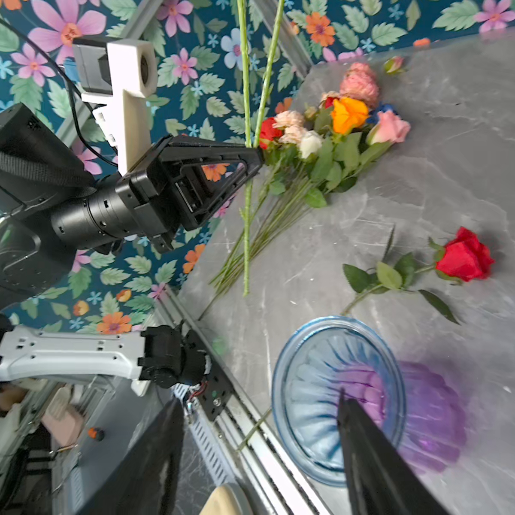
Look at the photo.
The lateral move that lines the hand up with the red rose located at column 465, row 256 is 9.6 in to the right.
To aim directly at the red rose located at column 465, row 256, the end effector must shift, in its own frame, down.
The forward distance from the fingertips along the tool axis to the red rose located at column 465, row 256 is 9.1 in.
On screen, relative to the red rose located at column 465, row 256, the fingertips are lower.
